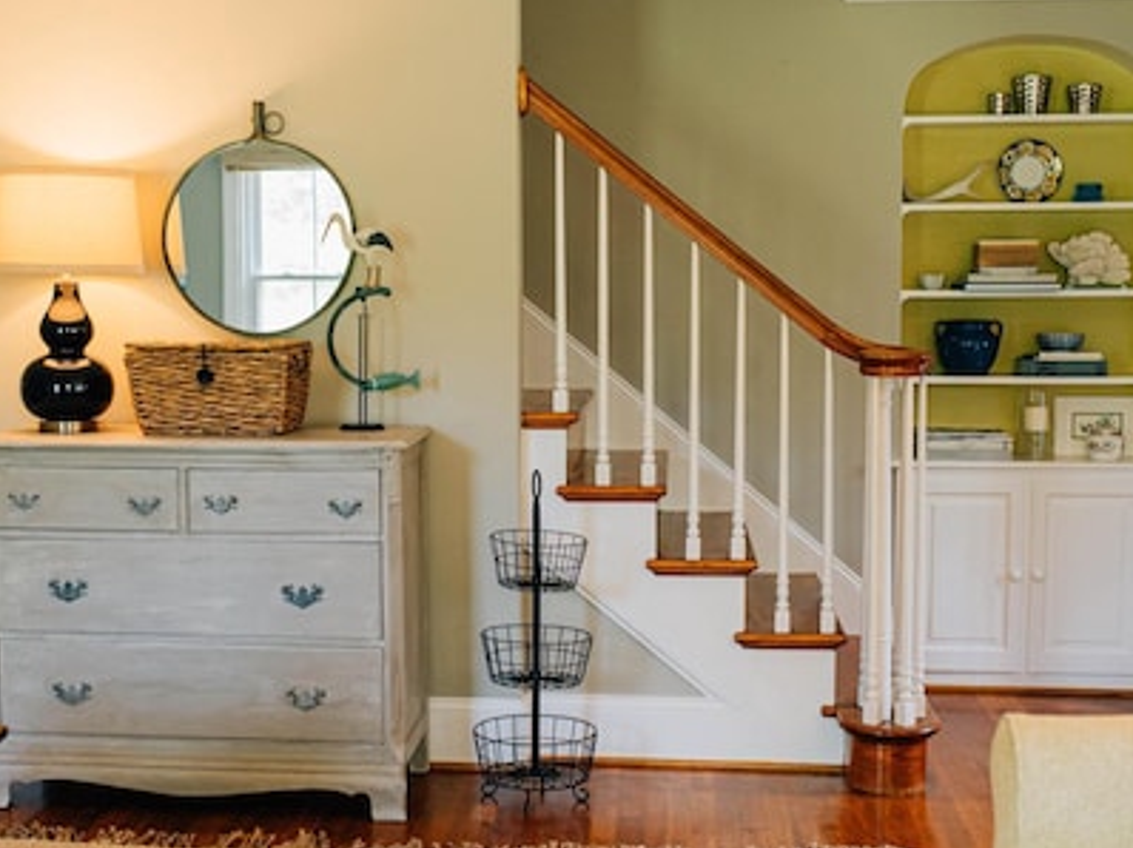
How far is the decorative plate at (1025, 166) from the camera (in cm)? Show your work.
Edges: (995, 169), (1064, 169)
Actual size ≈ 22.7 cm
Size in pixels = 1064 - 995 = 69 px
Focal length ≈ 1610 px
Depth = focal length × actual size / size in pixels = 1610 × 22.7 / 69 = 529.7 cm
